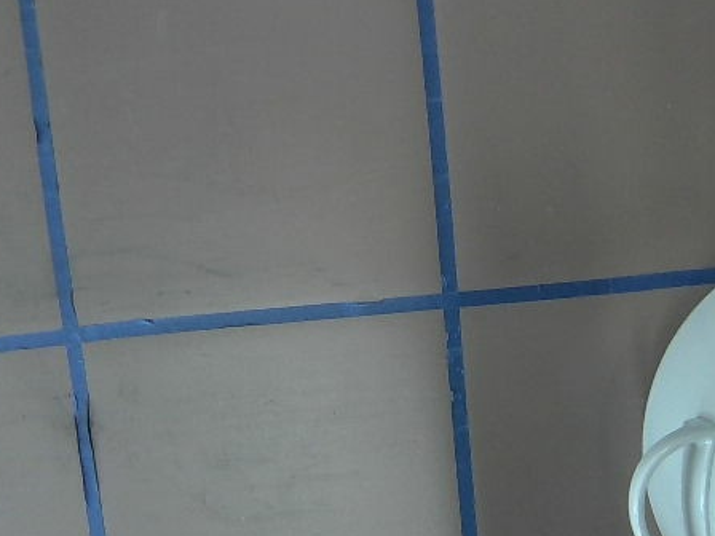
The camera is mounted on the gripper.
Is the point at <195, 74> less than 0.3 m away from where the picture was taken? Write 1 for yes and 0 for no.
0
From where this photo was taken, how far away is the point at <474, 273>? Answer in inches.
approx. 17.8 in
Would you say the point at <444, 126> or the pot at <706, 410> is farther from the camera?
the point at <444, 126>
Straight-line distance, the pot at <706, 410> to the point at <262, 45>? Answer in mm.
approx. 322 mm
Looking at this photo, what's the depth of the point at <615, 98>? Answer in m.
approx. 0.440 m
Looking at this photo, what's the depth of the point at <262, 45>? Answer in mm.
approx. 457 mm
